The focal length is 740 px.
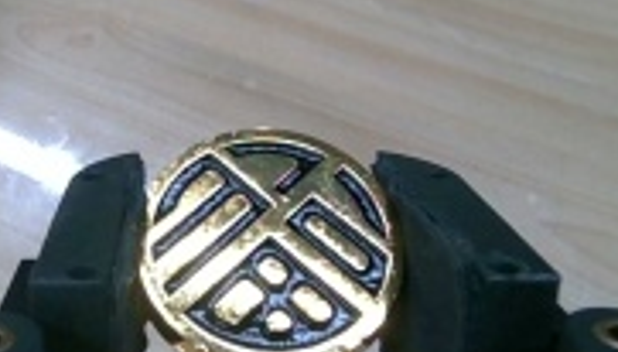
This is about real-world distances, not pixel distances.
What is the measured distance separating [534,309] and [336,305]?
0.81 inches

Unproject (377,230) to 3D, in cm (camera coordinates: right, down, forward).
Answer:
(0.8, 0.6, 9.1)

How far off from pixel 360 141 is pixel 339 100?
0.02 meters

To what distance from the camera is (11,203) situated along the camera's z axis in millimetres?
211

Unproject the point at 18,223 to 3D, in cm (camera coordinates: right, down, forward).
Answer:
(-8.5, 1.4, 20.8)

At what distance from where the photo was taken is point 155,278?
0.275 feet

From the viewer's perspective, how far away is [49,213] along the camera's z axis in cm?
21.1

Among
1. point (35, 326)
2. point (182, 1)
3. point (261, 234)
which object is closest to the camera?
point (35, 326)

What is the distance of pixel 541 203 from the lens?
0.759 feet

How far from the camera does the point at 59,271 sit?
0.07 meters

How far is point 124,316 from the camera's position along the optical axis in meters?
0.07

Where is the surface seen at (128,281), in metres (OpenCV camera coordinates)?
(-0.019, 0.011, 0.077)

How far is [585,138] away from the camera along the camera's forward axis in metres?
0.25

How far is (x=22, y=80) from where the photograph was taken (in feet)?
0.77

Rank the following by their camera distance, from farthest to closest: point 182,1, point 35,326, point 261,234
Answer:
point 182,1 > point 261,234 > point 35,326

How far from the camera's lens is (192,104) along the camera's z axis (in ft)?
0.78

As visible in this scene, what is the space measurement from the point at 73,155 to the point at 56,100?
0.02 meters

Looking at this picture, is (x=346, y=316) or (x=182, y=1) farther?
(x=182, y=1)

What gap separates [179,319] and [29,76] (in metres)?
0.18

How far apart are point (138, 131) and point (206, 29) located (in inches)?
1.91

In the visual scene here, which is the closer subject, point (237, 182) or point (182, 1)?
point (237, 182)

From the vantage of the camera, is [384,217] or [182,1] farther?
[182,1]

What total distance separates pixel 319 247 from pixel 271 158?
0.045 feet
